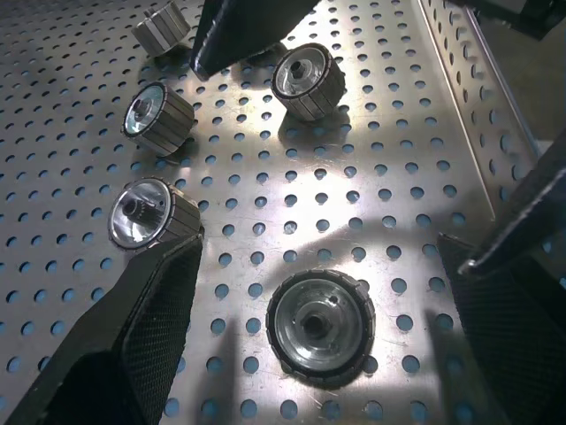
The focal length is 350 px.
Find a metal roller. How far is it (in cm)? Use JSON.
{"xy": [309, 84], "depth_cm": 17.6}
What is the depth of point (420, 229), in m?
0.154
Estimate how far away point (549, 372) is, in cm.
6.0
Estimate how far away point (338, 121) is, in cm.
19.4
